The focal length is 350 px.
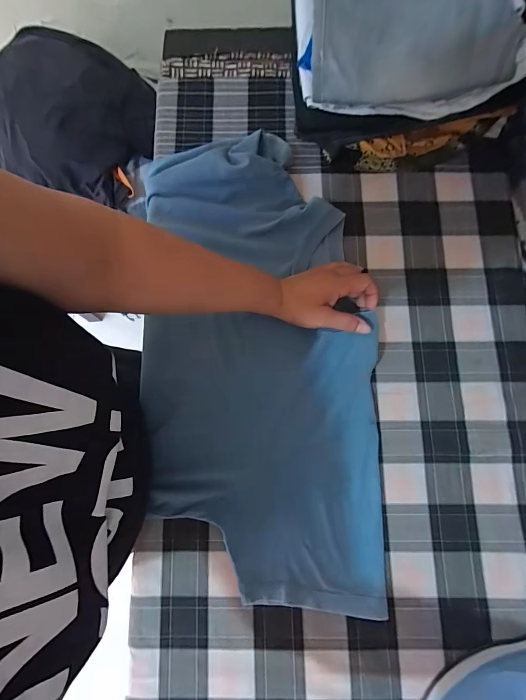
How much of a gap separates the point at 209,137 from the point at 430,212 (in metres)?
0.34

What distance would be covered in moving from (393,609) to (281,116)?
2.210 ft

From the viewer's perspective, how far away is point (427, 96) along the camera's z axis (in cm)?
38.8

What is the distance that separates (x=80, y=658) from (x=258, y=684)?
0.24 meters

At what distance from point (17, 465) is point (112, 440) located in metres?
0.08

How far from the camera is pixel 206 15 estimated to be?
77.3 centimetres

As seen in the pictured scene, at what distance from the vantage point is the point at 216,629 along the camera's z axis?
396 millimetres

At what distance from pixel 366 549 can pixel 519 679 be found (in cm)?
18.5

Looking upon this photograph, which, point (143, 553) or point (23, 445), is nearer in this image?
point (23, 445)

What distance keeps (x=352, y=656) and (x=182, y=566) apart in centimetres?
21.6

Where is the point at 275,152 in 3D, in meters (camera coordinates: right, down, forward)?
(0.016, -0.268, 0.470)

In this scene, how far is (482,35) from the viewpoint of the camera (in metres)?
0.36

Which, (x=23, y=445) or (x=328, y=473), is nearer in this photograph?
(x=23, y=445)

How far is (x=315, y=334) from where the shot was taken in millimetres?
421

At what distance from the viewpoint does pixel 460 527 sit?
41.3 centimetres

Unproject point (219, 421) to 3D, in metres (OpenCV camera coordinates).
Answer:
(-0.054, 0.089, 0.432)

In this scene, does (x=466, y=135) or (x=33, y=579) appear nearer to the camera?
(x=33, y=579)

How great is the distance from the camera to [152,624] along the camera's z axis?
39.6 cm

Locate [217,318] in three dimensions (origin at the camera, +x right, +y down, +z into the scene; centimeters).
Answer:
(-5.6, -3.9, 43.0)

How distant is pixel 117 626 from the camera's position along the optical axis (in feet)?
1.51

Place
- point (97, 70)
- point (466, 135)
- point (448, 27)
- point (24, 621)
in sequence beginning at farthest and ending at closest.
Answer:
point (97, 70), point (466, 135), point (448, 27), point (24, 621)

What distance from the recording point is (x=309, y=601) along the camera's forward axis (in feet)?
1.31

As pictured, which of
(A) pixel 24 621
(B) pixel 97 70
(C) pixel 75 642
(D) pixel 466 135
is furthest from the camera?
(B) pixel 97 70
